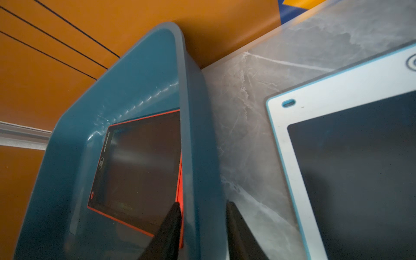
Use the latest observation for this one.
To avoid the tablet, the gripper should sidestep right.
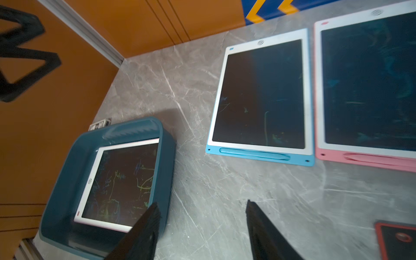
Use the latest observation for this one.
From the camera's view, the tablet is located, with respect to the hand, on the right.
